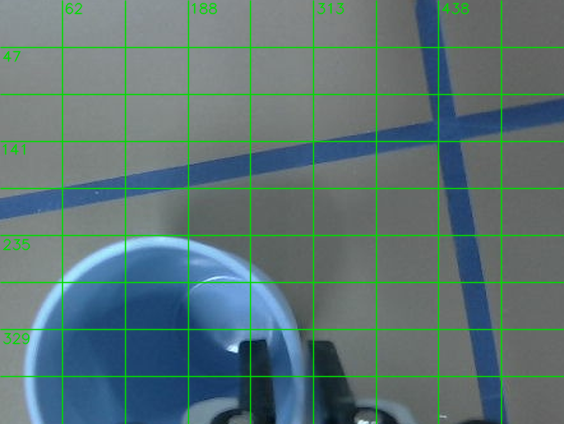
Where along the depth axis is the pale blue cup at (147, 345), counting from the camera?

I'd say 23.6 cm.

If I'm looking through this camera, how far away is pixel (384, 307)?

I'd say 26.5 cm.

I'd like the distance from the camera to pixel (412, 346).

Roughly 26.4 cm from the viewpoint.

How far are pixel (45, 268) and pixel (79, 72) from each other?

Best guess: 9.2 cm.

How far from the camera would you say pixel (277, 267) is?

26.7 cm or so.

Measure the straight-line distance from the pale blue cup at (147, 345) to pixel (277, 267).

Approximately 6.7 cm.

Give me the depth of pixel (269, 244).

Roughly 26.7 cm.

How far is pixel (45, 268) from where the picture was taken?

27.0 cm or so.

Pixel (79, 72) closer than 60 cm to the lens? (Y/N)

Y.

